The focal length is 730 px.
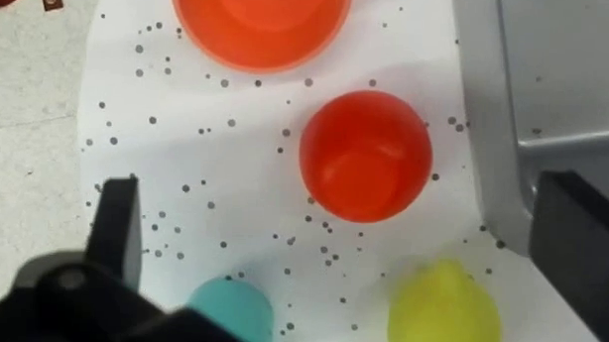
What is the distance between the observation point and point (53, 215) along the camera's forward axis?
0.912 metres

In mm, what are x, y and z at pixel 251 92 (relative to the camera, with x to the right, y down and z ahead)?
(-21, -31, 286)

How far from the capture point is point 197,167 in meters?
0.298

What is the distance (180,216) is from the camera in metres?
0.305

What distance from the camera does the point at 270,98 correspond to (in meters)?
0.286

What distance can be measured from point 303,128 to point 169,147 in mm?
56

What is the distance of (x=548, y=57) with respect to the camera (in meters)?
0.321

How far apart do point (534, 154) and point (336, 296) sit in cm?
10.2

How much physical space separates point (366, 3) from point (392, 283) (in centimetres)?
11.3

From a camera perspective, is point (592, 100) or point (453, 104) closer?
point (453, 104)

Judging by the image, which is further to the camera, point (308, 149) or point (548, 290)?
point (548, 290)

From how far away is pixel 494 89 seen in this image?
27.5 centimetres

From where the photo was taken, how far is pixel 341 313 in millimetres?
310

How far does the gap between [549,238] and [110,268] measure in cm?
9.5

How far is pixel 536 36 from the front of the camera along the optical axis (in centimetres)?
31.9

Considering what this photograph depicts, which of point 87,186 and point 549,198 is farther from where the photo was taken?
point 87,186

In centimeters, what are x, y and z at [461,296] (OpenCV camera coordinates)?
(5.5, 4.4, 27.2)
